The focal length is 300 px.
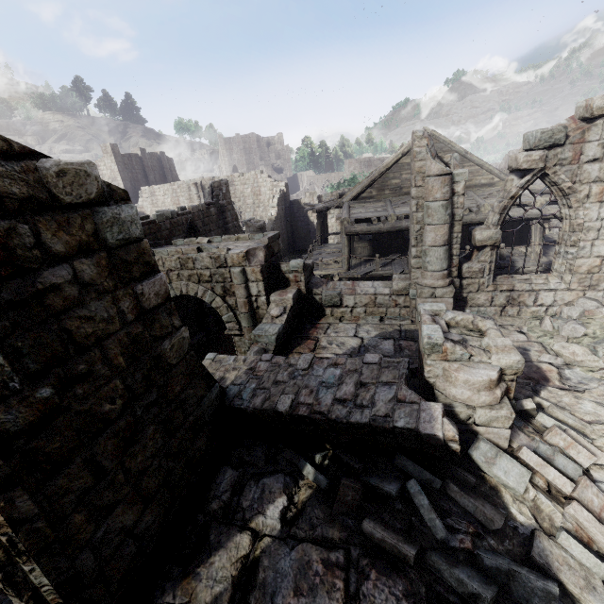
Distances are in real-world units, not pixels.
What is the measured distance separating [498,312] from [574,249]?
8.05 feet

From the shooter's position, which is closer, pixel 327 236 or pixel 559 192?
pixel 559 192

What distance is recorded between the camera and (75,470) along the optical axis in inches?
123

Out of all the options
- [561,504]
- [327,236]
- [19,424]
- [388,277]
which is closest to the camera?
[19,424]

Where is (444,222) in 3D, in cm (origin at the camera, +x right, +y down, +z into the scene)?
(388, -216, 820)

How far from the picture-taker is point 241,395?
229 inches

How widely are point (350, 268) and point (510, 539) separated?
13156 mm

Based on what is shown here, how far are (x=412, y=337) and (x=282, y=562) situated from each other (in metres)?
6.39

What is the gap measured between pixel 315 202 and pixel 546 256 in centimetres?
2336

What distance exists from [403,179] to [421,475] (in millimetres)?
15297

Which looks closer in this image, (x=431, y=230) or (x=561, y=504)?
(x=561, y=504)

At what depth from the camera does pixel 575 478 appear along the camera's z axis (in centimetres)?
423

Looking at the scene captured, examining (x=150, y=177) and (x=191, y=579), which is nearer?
(x=191, y=579)

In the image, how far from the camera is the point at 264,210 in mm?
33688

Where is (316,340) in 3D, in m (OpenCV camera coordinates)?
(0.45, 1.17, 9.27)

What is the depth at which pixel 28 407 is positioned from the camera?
8.89 ft

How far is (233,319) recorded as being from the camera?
10.4 m

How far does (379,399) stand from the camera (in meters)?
4.60

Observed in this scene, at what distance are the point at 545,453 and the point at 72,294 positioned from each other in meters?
6.54

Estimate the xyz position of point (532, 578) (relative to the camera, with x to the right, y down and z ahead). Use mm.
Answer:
(2458, 2950, 3217)

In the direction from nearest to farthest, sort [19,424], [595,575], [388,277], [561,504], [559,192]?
[19,424]
[595,575]
[561,504]
[559,192]
[388,277]

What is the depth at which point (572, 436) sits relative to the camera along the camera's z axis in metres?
4.88

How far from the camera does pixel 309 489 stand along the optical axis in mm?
4840
